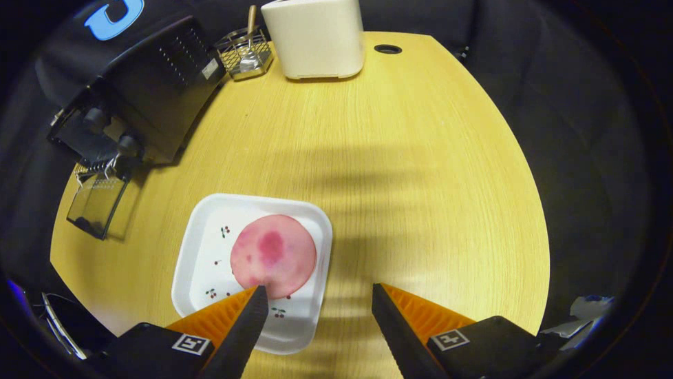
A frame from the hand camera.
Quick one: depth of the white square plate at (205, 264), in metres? ~0.197 m
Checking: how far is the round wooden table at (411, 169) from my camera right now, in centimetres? ~22.8 cm
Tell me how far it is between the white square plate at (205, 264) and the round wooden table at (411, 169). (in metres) ~0.248 m
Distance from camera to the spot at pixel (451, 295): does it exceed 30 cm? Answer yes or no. no
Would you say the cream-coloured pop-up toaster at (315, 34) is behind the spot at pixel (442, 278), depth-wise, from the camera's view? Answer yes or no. yes
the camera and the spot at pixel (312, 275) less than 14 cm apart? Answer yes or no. no
